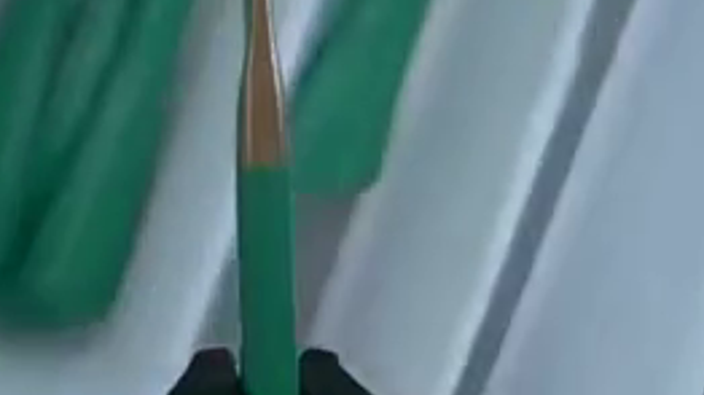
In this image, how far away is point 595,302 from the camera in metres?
0.219

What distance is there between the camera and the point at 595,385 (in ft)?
0.717

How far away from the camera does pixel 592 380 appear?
0.717ft

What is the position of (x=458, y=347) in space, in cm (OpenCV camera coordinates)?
(2.4, 3.5, 20.9)

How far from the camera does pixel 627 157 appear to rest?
0.219m

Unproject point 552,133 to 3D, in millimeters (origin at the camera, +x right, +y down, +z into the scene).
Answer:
(44, -14, 213)

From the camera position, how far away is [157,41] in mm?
176

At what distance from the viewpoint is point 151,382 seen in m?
0.186

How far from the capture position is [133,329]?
0.180m

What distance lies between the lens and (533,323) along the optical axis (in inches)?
8.53

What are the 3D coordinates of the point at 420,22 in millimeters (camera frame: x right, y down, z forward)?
(14, -39, 203)

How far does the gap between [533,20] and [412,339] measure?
0.254ft

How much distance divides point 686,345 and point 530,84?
7.1 cm

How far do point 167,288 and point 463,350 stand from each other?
7.2cm

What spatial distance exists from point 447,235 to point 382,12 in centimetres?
5.3

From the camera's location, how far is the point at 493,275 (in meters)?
0.211

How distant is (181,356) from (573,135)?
0.104 meters

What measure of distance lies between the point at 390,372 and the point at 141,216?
7.0 cm
